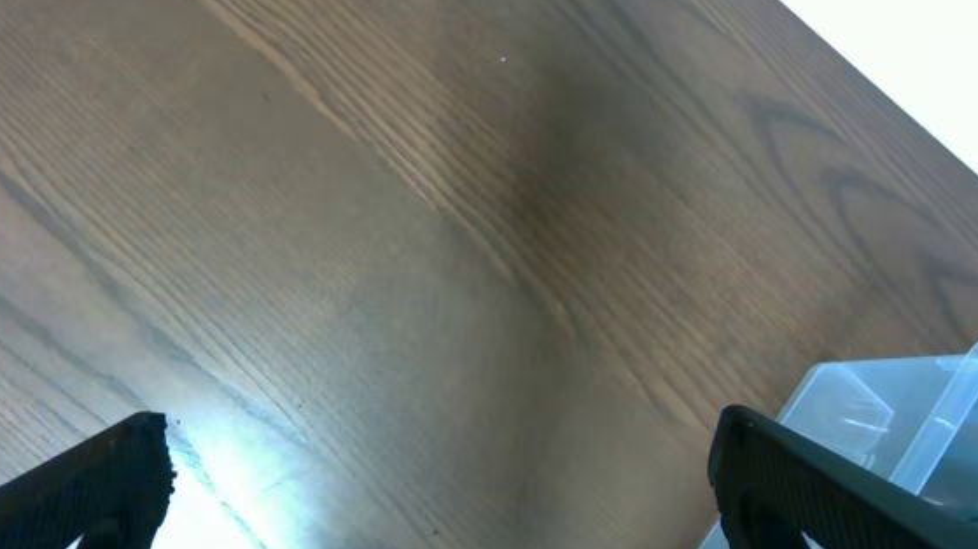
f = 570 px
Query: In this picture, the container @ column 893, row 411 is left of the gripper or right?
Result: right
Query: Still short of the container after the jaws advance 0.1 meters straight ahead?
Result: yes
